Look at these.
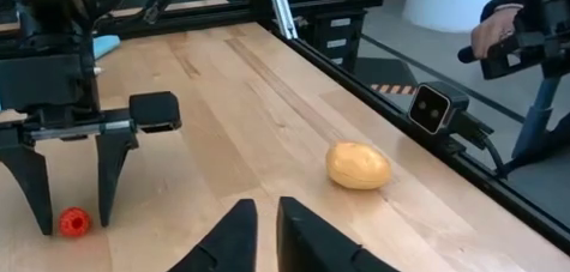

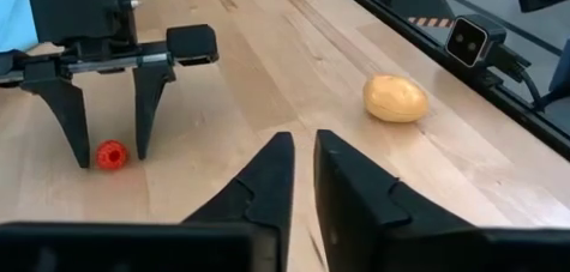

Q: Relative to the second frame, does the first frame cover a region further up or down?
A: up
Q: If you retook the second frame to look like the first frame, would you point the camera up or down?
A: up
